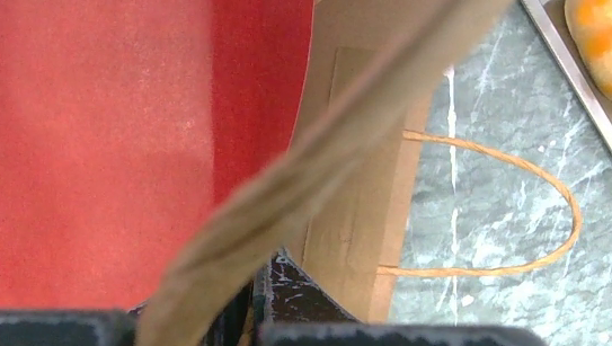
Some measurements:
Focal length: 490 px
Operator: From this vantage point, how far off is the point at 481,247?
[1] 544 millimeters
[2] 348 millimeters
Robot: 2
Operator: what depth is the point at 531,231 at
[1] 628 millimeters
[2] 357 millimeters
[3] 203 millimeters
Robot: 2
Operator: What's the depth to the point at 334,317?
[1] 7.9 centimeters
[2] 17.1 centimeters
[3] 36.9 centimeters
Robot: 1
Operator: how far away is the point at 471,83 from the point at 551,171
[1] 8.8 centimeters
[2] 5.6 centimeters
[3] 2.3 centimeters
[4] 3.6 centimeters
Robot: 1
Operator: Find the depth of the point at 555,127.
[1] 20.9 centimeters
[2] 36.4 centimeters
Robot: 2
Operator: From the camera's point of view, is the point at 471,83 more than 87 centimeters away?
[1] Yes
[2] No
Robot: 2
